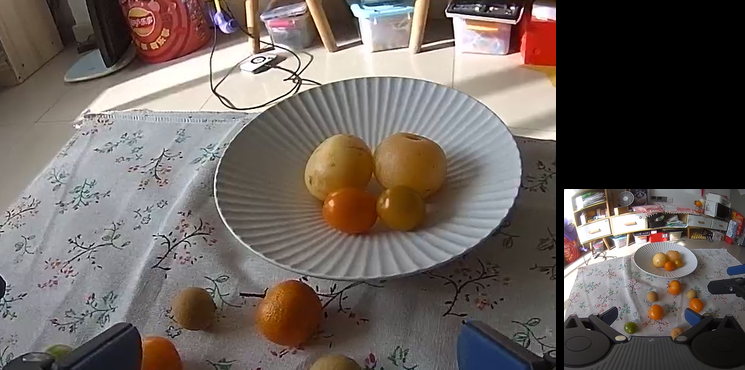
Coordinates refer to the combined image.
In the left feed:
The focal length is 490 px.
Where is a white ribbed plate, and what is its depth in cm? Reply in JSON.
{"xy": [251, 187], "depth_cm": 34.2}
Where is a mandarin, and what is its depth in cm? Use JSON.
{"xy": [289, 311], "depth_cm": 25.8}
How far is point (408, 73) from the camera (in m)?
1.117
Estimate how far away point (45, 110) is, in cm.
136.6
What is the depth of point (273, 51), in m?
1.298
